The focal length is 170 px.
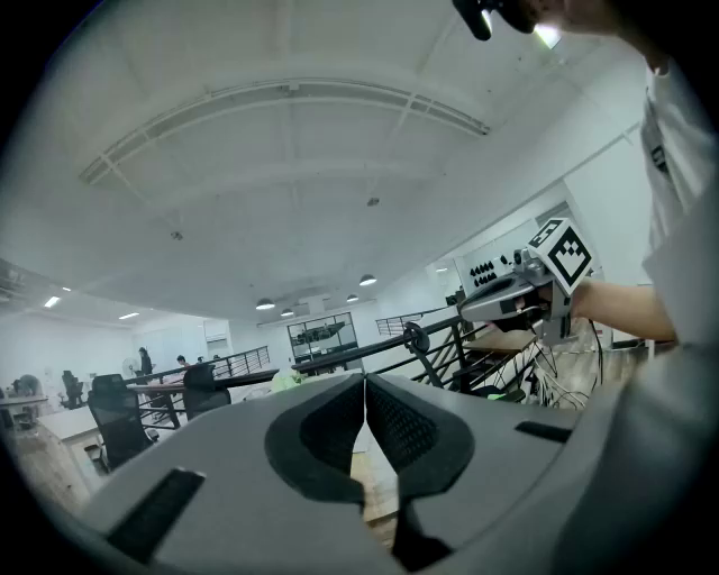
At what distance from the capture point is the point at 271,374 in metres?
1.087

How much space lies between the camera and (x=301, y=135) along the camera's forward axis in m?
1.804

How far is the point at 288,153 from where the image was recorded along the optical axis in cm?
199.9

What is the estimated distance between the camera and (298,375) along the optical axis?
670mm

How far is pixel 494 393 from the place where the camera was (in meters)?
1.000

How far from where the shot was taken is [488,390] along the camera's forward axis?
3.493ft
